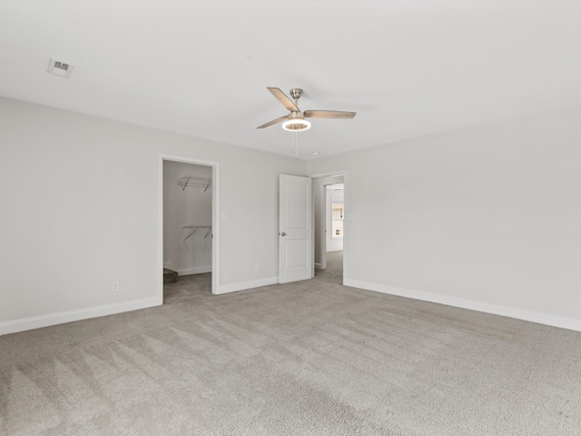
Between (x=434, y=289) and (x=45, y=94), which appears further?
(x=434, y=289)

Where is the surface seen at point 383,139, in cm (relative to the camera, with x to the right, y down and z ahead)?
(145, -123, 478)

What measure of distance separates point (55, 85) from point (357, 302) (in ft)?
14.4

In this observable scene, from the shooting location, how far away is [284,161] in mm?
5874

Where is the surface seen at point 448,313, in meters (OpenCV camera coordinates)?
(2.02, 1.23, 3.93)

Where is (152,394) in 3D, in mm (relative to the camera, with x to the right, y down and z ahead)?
(-949, 1214, 2049)

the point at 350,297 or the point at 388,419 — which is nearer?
the point at 388,419

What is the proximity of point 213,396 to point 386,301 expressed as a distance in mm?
3116

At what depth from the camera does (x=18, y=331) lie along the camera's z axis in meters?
3.13

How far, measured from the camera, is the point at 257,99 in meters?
3.17

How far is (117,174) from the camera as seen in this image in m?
3.84

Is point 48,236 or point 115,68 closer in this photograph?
point 115,68

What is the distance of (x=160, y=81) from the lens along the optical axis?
276cm

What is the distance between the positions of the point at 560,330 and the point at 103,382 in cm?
449

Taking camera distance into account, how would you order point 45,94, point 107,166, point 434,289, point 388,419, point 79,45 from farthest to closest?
point 434,289
point 107,166
point 45,94
point 79,45
point 388,419

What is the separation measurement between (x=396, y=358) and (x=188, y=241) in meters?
5.42

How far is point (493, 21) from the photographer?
1.99m

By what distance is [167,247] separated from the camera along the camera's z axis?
658cm

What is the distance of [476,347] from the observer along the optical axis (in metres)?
2.92

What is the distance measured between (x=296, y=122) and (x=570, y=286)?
3526mm

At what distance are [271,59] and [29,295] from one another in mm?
3512

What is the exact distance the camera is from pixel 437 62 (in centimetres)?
248

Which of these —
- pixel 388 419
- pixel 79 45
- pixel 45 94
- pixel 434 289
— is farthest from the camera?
pixel 434 289
